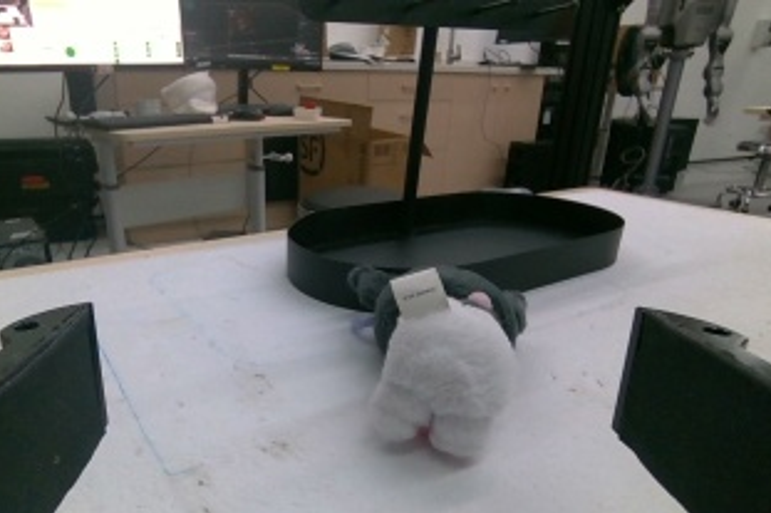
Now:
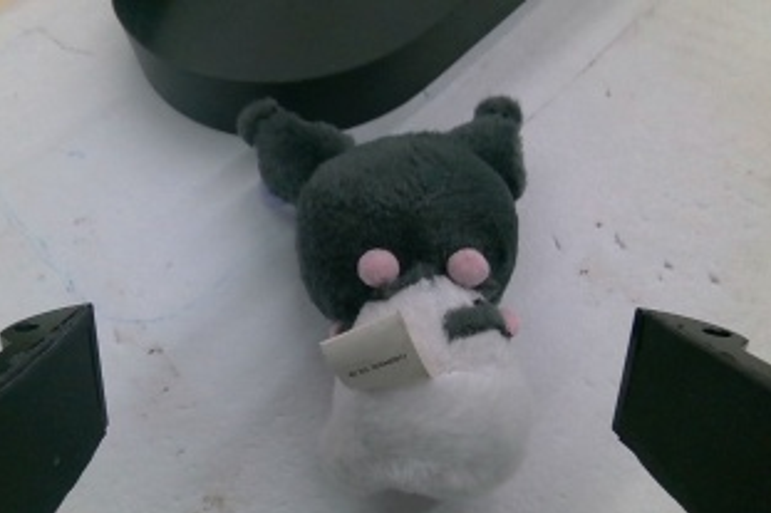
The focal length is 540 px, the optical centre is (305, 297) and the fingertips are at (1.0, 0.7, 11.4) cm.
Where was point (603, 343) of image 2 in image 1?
[586, 420]
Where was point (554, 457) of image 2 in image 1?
[546, 466]
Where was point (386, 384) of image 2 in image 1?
[422, 308]
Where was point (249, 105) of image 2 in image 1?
[356, 267]
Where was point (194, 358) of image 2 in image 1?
[285, 382]
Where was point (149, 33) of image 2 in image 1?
[308, 244]
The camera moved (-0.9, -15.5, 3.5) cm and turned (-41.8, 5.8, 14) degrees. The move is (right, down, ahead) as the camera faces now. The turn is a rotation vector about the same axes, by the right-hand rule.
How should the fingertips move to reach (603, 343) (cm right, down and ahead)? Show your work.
Match in image 1: (586, 420)
Lens distortion: small
Corrected for the turn = (586, 420) rotated by (41.8, -5.8, -14) degrees = (527, -73)
Disparity in y = -73 - 343 = -416 px
Pixels from centre = -73 - 297 = -370 px
Depth = (focal length * move down - pixels from centre * move ahead) / disparity = (540 * (-15.5) - (-370) * 3.5) / (-416) = (-8370 - (-1295)) / (-416) = -7075 / (-416) = 17.0 cm
Right of the camera = (x - centre x) * depth / focal length = (603 - 305) * 17.0 / 540 = 9.4 cm
Down from the camera = (y - centre y) * depth / focal length = (343 - 297) * 17.0 / 540 = 1.4 cm
From the fingertips = (right, down, depth) - fingertips = (9.4, 1.4, 17.0) - (1.0, 0.7, 11.4) = (8.4, 0.7, 5.6) cm
Between the fingers? no
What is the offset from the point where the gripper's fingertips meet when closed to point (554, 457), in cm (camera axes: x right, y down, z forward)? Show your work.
Match in image 1: (546, 466)
Lens distortion: small
Corrected for the turn = (546, 466) rotated by (41.8, -5.8, -14) degrees = (482, -6)
Disparity in y = -6 - 457 = -463 px
Pixels from centre = -6 - 297 = -303 px
Depth = (focal length * move down - pixels from centre * move ahead) / disparity = (540 * (-15.5) - (-303) * 3.5) / (-463) = (-8370 - (-1060.5)) / (-463) = -7309.5 / (-463) = 15.8 cm
Right of the camera = (x - centre x) * depth / focal length = (554 - 305) * 15.8 / 540 = 7.3 cm
Down from the camera = (y - centre y) * depth / focal length = (457 - 297) * 15.8 / 540 = 4.7 cm
From the fingertips = (right, down, depth) - fingertips = (7.3, 4.7, 15.8) - (1.0, 0.7, 11.4) = (6.3, 4.0, 4.4) cm
Between the fingers? no
